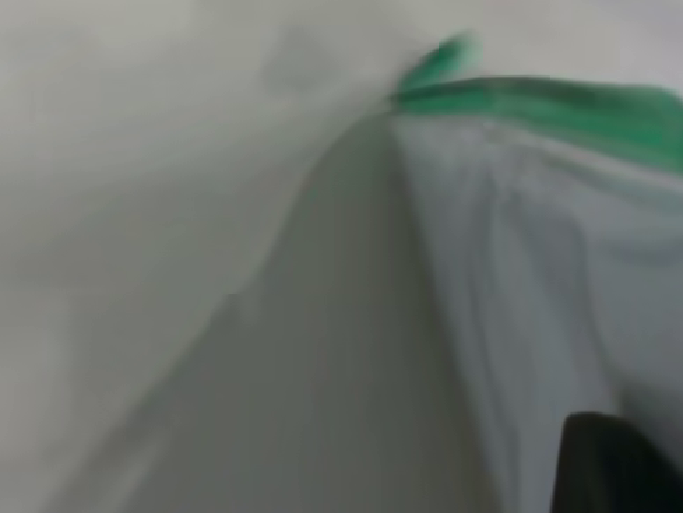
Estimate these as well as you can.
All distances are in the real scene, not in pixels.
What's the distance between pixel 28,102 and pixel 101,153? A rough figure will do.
26mm
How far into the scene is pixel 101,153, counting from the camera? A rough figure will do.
269mm
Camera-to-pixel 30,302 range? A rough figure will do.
234mm
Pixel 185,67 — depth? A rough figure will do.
296mm
